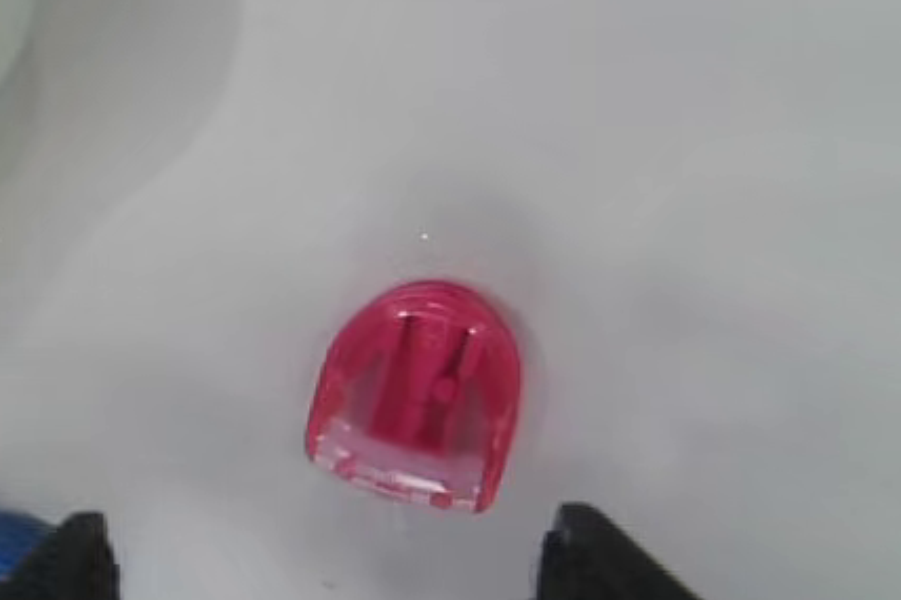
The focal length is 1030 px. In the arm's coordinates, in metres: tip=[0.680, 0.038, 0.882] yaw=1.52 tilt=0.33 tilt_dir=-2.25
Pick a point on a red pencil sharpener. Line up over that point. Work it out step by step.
Red pencil sharpener: pixel (415, 392)
Spot straight below the gripper: (412, 378)
Error right in the image ≈ 0.000 m
Error up in the image ≈ -0.002 m
Image right, in the arm's axes = (cos(yaw), sin(yaw)) = (cos(1.52), sin(1.52)) = (0.051, 0.999)
Image up, in the arm's axes = (-sin(yaw), cos(yaw)) = (-0.999, 0.051)
Move = error right × image right + error up × image up = 0.000 × (0.051, 0.999) + (-0.002) × (-0.999, 0.051) = (0.002, 0.000) m
Target = tip + move = (0.680, 0.038) + (0.002, 0.000) = (0.682, 0.038) m
Distance to move = √(0.002² + 0.000²) = 0.002 m
Lined up to begin with (within 0.02 m)? 0.002 < 0.02, so yes
